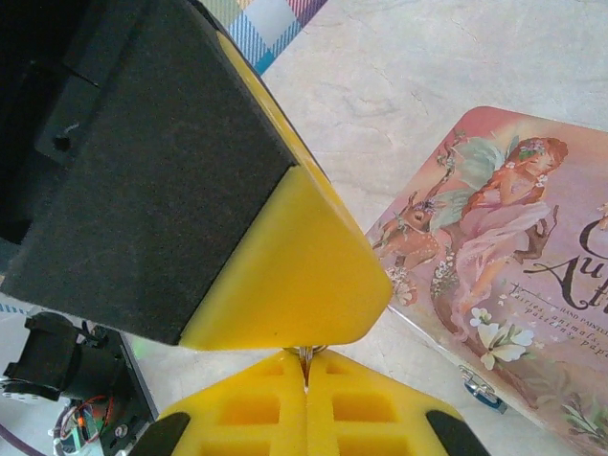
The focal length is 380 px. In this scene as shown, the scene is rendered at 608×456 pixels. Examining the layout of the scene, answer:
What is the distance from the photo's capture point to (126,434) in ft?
1.41

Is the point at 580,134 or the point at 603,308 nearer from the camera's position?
the point at 603,308

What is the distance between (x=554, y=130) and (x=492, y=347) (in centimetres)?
16.0

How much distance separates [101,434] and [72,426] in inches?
2.44

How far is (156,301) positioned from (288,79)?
25.33 inches

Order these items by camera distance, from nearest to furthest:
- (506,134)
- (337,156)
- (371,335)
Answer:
(506,134), (371,335), (337,156)

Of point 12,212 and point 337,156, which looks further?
point 337,156

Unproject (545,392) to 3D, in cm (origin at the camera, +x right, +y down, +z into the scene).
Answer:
(12.8, 8.7, 19.8)

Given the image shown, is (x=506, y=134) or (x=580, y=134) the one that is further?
(x=506, y=134)

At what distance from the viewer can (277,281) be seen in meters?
0.06

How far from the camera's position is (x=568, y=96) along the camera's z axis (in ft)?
1.21

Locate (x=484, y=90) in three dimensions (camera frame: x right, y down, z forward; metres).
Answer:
(0.202, -0.155, 0.423)

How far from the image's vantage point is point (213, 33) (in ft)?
0.20

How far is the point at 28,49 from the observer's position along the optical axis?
62 millimetres

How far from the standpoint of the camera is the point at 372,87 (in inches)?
20.51

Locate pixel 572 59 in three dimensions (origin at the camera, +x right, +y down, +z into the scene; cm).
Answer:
(27.4, -17.2, 38.5)

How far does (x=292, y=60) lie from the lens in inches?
26.32

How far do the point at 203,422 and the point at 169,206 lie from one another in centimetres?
3.6

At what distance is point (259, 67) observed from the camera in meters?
0.77

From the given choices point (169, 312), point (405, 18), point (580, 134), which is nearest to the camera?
point (169, 312)

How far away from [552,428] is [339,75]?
51.7 cm

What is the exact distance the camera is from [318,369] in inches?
3.13

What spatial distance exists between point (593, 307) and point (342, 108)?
15.88 inches
